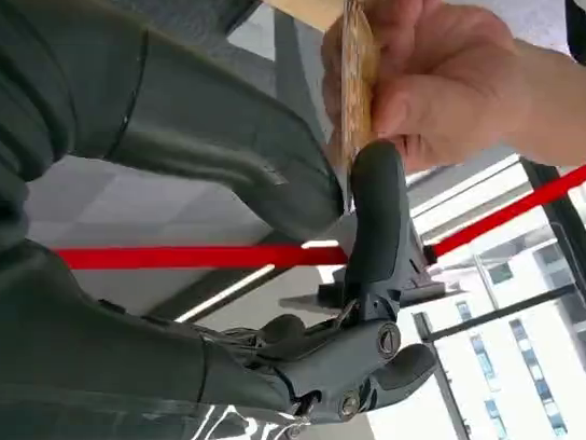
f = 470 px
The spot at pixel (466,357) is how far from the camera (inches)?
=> That's 149.7 in.
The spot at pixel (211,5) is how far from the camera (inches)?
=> That's 58.3 in.
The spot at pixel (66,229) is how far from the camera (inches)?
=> That's 99.9 in.
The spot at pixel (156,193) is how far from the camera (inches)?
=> That's 98.0 in.
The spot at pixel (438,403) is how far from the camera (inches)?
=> That's 144.3 in.
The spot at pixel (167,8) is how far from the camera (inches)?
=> That's 57.1 in.
